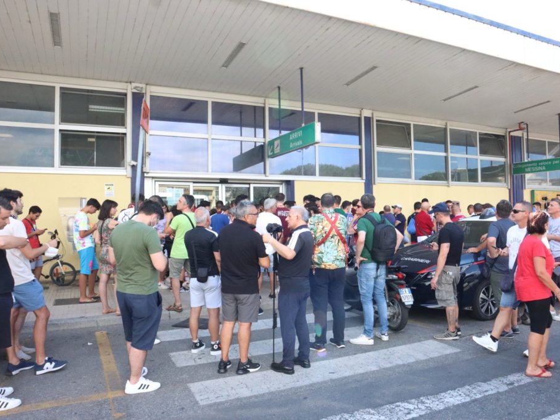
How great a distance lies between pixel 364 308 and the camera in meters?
5.39

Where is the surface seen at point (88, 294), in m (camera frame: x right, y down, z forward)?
(-3.64, 1.61, 7.95)

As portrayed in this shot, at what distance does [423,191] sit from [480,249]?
8.36 meters

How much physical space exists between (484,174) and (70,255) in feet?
46.8

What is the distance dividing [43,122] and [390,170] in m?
10.1

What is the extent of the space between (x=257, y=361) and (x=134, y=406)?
150 centimetres

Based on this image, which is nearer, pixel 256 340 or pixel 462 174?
pixel 256 340

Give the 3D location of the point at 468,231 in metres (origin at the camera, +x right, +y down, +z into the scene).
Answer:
(3.41, 0.39, 7.37)

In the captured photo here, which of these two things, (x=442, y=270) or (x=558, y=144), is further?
(x=558, y=144)

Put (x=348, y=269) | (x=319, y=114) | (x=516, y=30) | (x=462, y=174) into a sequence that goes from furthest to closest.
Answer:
(x=462, y=174) > (x=319, y=114) > (x=516, y=30) > (x=348, y=269)

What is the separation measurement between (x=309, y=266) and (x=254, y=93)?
8062mm

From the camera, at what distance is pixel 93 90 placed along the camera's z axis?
403 inches

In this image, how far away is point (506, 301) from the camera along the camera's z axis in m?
4.91

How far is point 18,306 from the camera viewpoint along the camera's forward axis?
4.58 m

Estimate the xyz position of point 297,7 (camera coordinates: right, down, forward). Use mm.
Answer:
(293, -3421, 6936)

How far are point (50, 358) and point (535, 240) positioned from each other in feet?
17.5

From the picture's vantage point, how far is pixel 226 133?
37.7 feet

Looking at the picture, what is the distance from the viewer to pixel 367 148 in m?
13.2

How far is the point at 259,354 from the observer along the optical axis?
5036 mm

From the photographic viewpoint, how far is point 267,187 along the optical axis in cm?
1200

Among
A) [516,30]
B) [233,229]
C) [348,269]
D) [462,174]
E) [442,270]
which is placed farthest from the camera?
[462,174]

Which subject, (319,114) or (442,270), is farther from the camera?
(319,114)

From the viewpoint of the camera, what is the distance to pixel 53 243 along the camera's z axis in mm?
4559
